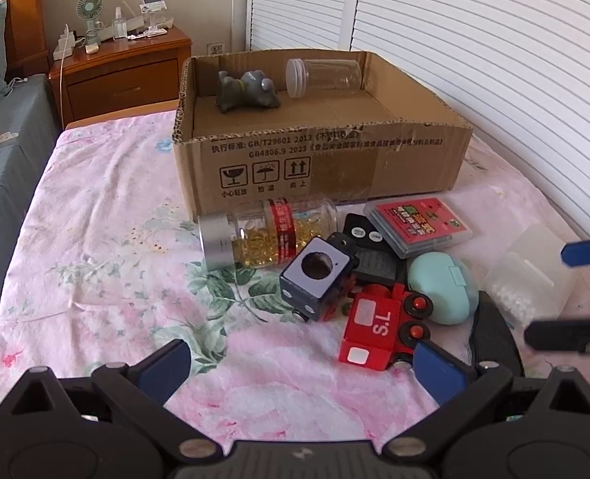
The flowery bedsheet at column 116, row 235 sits 269 mm from the camera.
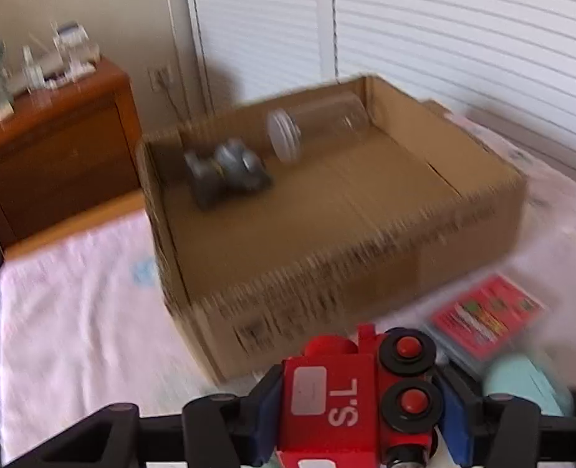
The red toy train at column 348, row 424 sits 118 mm from the camera.
